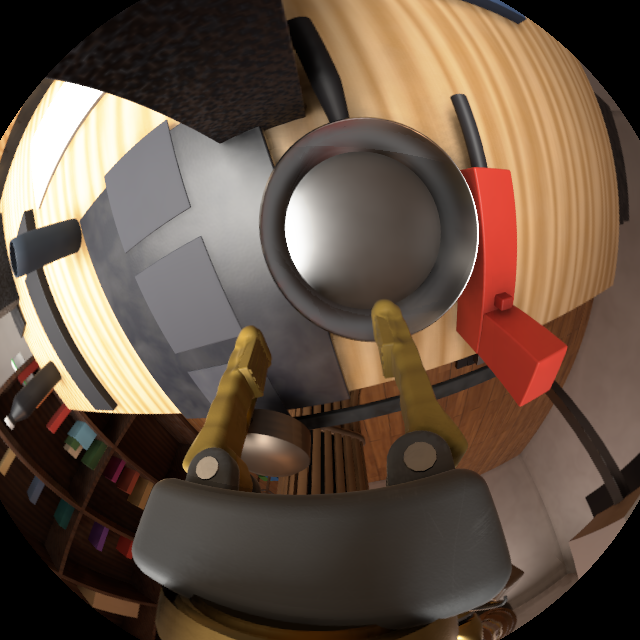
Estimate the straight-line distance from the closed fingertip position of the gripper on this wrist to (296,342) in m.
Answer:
0.096

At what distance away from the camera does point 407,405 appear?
67 millimetres

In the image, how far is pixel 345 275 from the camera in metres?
0.187

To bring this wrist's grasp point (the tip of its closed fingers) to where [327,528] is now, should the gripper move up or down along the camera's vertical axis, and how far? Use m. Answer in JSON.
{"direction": "down", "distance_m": 0.029}

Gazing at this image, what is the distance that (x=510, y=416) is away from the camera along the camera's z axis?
5.116 ft

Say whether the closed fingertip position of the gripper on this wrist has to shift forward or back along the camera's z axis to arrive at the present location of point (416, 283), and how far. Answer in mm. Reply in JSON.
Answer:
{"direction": "forward", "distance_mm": 59}

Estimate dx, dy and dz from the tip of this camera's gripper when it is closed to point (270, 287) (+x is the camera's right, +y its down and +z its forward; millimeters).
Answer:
(-45, -39, 64)

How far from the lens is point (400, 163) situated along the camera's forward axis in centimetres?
15.3

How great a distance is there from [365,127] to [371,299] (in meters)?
0.147

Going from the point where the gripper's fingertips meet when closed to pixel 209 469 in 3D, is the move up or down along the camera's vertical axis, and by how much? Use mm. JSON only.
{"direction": "down", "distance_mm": 38}

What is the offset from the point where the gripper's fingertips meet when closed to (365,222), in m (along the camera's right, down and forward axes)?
(0.039, -0.091, 0.037)

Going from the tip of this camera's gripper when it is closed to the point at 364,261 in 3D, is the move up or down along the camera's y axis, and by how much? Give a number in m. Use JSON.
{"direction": "up", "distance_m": 0.060}

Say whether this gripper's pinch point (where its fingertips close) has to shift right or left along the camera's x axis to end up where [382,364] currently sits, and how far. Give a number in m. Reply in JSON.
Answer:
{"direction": "right", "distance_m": 0.031}

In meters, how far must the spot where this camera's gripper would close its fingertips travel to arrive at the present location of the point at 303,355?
0.105

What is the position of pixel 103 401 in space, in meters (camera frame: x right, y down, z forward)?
(-0.500, 0.188, 0.309)

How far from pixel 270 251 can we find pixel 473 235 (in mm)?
163

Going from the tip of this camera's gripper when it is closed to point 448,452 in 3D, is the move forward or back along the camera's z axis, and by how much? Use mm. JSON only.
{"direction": "back", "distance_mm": 91}

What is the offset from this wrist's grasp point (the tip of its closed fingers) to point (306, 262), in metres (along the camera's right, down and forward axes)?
(-0.010, -0.057, 0.046)

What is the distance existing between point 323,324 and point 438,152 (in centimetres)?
16.5

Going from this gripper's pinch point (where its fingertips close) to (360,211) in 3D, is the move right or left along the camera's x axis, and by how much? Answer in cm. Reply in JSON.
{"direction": "right", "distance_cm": 3.5}
